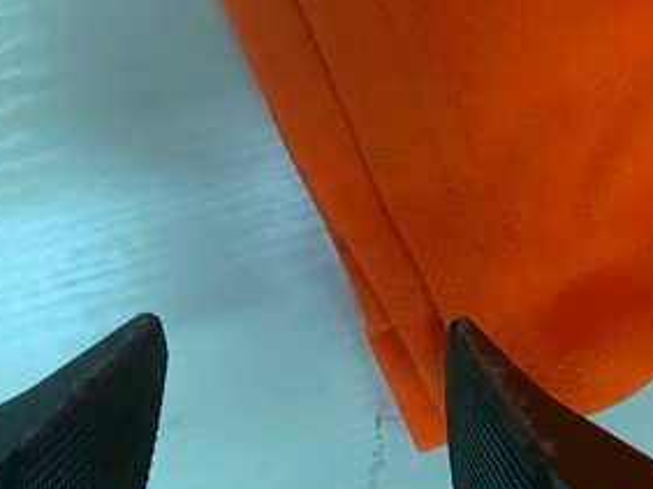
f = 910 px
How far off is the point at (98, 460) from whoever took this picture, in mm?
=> 107 mm
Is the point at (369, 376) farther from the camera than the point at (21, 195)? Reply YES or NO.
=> YES
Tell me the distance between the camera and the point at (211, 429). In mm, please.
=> 206 mm
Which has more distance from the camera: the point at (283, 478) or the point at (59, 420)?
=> the point at (283, 478)
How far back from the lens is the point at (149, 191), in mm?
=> 174 mm
